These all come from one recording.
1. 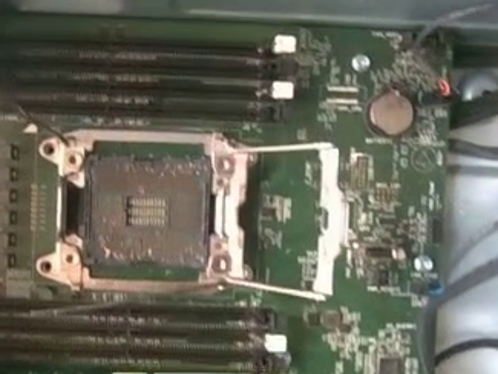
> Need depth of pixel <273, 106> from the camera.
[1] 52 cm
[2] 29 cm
2
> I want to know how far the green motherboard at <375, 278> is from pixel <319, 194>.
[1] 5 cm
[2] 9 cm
1
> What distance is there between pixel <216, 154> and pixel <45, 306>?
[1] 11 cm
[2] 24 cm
1
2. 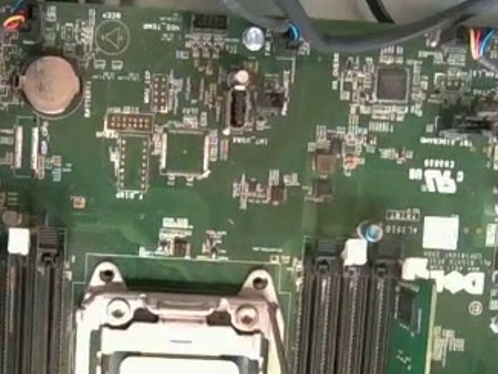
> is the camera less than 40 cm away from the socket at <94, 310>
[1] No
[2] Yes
2
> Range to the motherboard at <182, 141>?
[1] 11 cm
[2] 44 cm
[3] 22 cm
3
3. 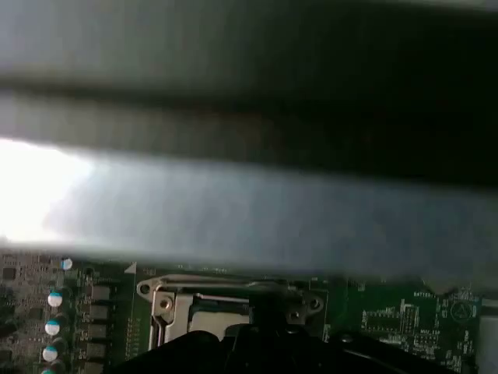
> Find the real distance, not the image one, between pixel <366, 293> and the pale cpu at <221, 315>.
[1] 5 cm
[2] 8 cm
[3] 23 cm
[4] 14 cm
2
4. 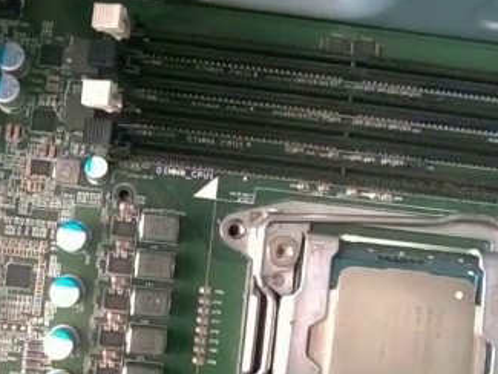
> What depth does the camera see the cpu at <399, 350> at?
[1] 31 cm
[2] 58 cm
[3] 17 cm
3
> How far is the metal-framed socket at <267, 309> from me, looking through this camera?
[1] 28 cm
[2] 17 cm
2
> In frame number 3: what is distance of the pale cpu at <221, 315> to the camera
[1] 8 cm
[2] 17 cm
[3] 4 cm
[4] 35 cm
2
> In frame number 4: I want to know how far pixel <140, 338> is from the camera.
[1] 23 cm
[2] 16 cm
2
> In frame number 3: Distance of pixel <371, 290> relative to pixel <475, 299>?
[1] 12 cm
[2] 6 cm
2
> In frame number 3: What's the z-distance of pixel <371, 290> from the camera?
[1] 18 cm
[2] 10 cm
1
